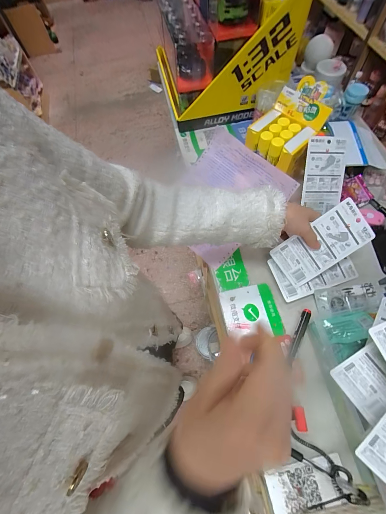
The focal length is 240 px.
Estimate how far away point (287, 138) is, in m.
0.451
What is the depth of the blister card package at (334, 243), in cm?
42.9
